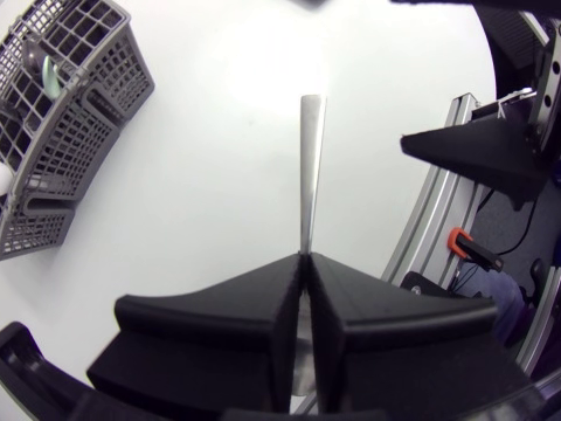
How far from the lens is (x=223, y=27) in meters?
0.255

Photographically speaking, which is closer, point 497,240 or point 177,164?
point 177,164

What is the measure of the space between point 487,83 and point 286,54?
405mm

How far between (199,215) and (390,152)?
0.763 feet

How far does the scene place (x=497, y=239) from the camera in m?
1.268

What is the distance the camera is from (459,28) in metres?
0.340

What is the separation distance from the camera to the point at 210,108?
0.839ft

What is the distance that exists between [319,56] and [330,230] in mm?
208

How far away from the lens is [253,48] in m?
0.263

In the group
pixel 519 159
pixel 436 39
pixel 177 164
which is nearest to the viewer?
pixel 519 159

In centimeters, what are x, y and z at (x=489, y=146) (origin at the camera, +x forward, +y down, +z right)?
(10.3, -3.1, 10.8)

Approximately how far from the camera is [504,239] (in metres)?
1.287

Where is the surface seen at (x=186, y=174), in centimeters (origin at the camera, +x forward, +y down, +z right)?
(25.2, -3.4, -9.5)

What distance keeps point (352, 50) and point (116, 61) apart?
0.907ft

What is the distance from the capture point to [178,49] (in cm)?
24.5

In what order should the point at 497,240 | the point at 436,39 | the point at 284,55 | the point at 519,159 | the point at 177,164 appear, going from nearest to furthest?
the point at 519,159 < the point at 177,164 < the point at 284,55 < the point at 436,39 < the point at 497,240

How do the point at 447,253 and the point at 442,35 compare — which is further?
the point at 442,35

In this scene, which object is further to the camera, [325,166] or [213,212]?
[325,166]

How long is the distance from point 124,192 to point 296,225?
0.183m

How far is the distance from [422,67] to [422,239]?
0.258 m

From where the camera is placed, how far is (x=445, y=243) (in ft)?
0.895

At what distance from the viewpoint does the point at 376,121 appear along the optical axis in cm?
29.5

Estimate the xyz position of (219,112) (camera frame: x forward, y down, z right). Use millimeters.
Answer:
(257, -100, -65)
